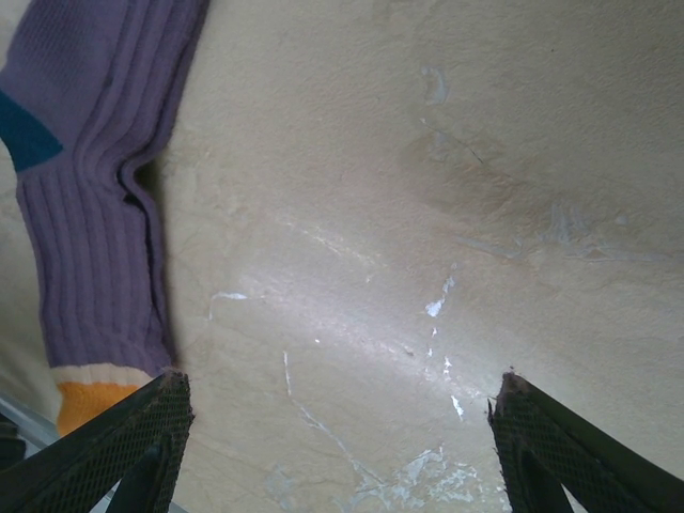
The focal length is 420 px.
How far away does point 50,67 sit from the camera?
0.648ft

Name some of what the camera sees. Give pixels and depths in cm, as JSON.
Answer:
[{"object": "socks", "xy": [96, 214], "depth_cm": 21.3}]

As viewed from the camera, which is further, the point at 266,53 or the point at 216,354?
the point at 216,354

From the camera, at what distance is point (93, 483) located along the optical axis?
6.4 centimetres

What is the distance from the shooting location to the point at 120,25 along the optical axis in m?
0.190

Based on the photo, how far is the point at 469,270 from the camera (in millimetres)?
169

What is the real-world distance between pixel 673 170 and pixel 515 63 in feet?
0.212

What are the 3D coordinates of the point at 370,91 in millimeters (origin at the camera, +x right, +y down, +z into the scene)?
(12, -66, 170)

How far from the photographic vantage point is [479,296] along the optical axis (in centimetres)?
17.0

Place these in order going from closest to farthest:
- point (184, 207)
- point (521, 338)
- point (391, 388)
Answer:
point (521, 338) → point (391, 388) → point (184, 207)

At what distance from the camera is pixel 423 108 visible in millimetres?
164

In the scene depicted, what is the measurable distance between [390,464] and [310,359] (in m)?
0.062

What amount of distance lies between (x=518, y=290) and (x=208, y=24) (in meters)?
0.176

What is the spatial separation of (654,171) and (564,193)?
0.092ft

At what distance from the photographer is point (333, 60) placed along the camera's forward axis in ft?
0.566

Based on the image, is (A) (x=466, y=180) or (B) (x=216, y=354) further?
(B) (x=216, y=354)

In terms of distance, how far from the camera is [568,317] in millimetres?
160

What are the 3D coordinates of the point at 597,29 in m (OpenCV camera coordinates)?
(0.087, -0.076, 0.141)
